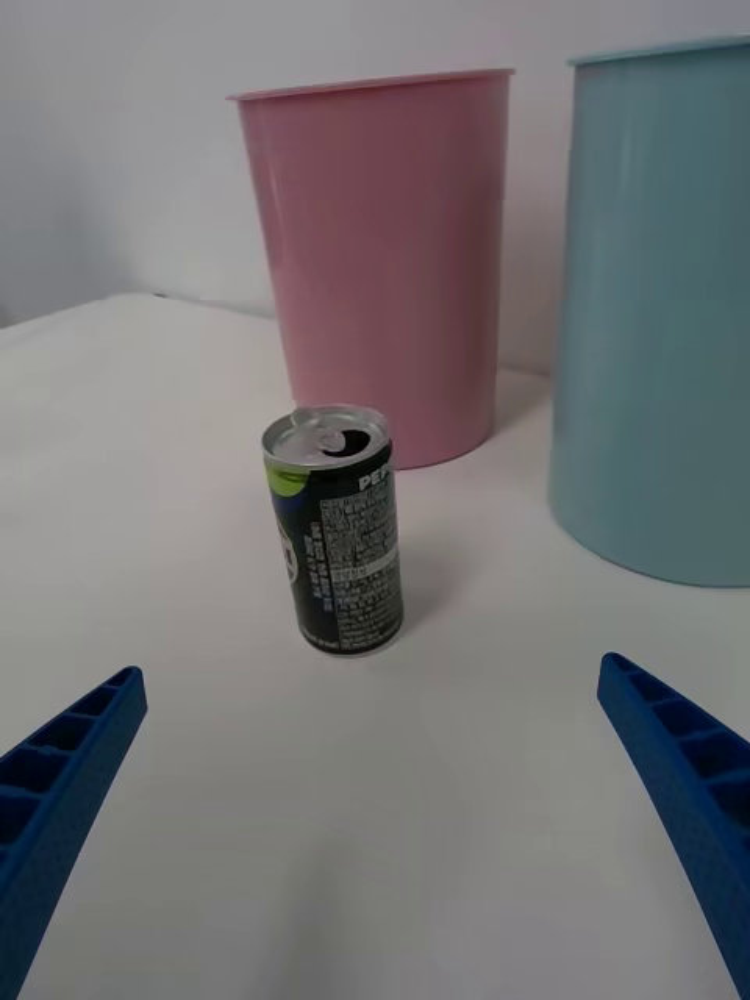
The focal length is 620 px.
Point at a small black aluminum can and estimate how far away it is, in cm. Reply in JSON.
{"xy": [336, 533], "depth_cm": 24.3}
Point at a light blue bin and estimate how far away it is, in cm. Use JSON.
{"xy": [664, 313], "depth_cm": 24.1}
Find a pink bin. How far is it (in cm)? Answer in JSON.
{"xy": [385, 258], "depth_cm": 34.1}
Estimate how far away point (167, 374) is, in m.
0.609
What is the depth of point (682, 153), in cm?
21.1
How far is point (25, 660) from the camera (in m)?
0.300
